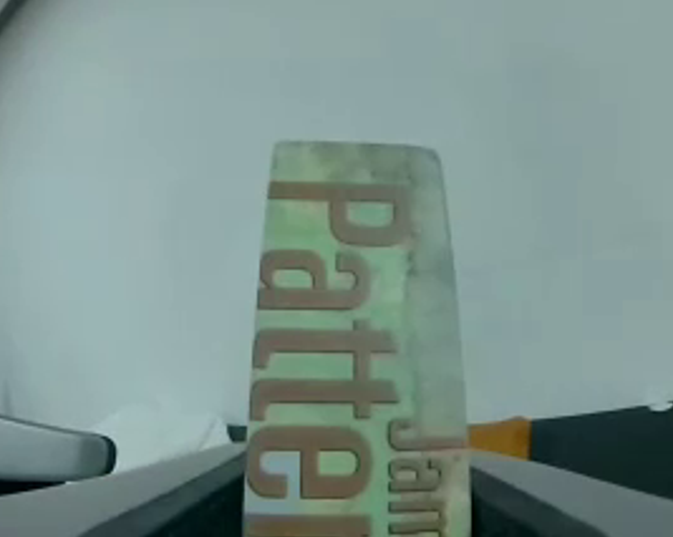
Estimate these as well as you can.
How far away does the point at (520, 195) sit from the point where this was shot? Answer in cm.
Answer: 63.6cm
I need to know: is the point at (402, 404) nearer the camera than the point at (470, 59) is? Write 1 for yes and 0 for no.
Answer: 1
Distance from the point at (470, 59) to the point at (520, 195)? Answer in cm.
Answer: 28.0cm
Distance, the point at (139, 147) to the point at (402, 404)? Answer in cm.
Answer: 116.2cm
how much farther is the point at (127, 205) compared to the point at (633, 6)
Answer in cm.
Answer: 53.4cm
